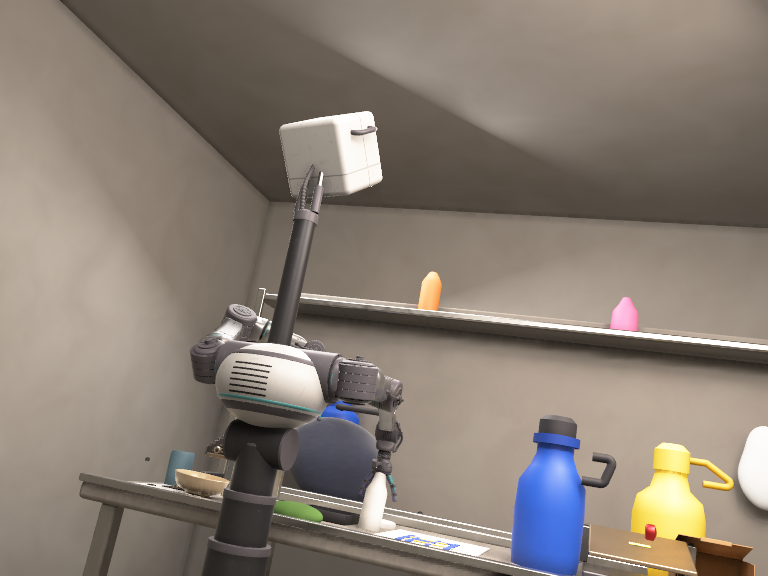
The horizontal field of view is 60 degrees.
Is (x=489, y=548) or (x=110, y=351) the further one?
(x=110, y=351)

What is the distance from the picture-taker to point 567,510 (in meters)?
1.577

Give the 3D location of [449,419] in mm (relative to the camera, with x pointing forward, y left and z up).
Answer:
(2855, -281, -565)

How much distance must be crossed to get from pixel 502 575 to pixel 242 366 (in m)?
0.715

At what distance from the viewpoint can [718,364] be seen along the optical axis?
8.631 feet

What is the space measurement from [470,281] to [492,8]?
1.855 m

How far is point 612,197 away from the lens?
3.461 m

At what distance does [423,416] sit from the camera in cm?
289.0

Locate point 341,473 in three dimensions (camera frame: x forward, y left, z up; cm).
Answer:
(266.7, 17.1, -74.4)

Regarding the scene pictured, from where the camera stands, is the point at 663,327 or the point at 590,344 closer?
the point at 590,344

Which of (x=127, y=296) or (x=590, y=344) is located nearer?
(x=590, y=344)

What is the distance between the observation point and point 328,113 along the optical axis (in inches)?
123.01

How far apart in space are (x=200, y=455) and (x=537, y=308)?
2117 millimetres

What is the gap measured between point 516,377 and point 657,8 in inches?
58.66

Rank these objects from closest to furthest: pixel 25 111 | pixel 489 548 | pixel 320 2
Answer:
pixel 489 548 < pixel 320 2 < pixel 25 111

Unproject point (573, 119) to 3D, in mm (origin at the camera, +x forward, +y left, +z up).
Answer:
(2811, -802, 713)

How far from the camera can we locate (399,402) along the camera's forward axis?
1.720 m

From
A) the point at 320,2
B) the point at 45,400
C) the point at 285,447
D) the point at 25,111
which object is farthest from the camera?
the point at 45,400

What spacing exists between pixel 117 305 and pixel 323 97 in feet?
4.439

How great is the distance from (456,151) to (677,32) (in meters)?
1.247

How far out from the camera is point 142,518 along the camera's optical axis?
3.414 metres

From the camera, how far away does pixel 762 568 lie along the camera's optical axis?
2394 mm

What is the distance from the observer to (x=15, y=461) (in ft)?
8.592
